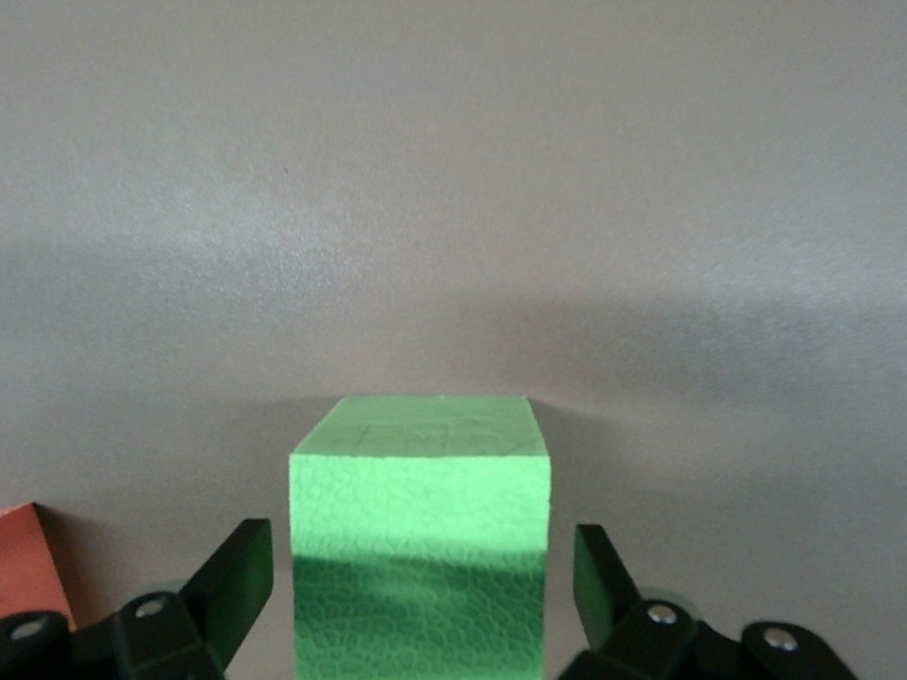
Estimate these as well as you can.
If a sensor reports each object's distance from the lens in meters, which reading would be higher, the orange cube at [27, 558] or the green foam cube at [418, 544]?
the orange cube
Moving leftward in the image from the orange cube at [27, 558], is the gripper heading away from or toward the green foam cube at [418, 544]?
away from
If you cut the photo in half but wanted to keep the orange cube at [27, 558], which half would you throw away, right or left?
right
